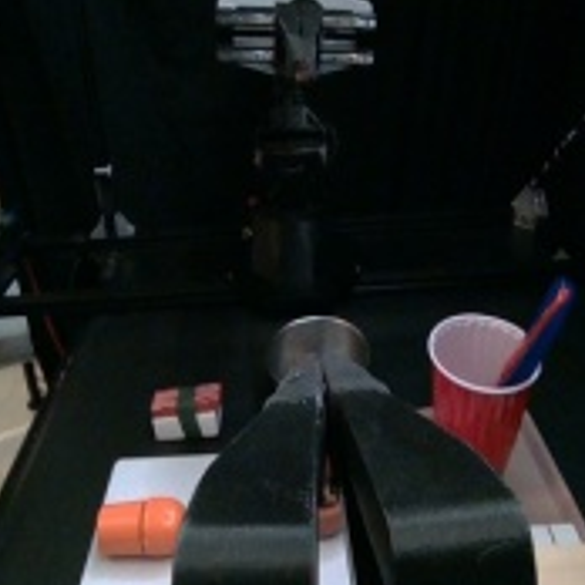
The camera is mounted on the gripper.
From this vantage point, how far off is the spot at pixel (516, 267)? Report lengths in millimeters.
835 millimeters.
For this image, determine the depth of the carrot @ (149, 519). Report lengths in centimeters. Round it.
45 centimeters.
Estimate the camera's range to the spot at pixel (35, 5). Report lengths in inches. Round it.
32 inches.
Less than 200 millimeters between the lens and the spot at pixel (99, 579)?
Nope.
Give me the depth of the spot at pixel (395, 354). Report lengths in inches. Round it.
28 inches.
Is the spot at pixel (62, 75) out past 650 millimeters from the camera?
Yep.
